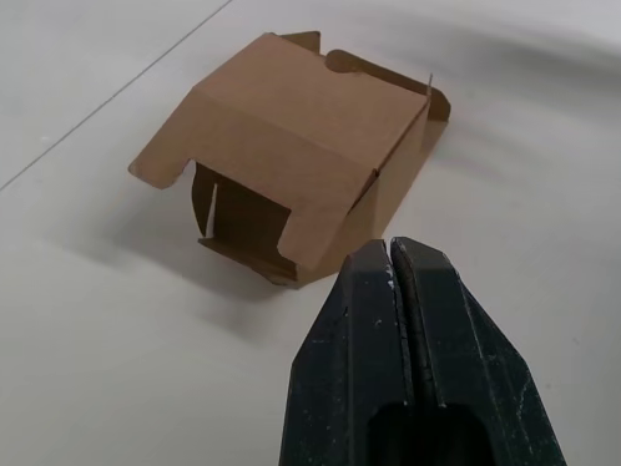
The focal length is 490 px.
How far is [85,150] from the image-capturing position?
328 mm

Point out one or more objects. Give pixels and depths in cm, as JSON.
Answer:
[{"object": "box", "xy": [297, 161], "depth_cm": 23.0}]

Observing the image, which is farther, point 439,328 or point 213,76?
point 213,76

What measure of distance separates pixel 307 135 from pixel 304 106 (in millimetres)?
22

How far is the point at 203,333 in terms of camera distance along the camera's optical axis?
0.251 m

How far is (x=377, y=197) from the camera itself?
0.251m

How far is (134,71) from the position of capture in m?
0.369

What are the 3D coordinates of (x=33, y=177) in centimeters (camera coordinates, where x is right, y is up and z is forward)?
(-17.1, 3.4, 31.1)

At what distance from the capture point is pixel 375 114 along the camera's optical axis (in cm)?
25.3

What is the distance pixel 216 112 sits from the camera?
9.70 inches

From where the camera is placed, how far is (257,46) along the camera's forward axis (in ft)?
0.940

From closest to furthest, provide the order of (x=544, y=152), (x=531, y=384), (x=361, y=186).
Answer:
(x=531, y=384) → (x=361, y=186) → (x=544, y=152)

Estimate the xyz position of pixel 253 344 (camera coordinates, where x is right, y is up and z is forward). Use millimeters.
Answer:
(-28, -55, 247)

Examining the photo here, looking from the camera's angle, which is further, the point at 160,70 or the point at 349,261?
the point at 160,70

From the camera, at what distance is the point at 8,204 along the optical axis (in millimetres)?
299

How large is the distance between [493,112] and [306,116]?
0.197 metres

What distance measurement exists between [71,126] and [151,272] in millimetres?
131
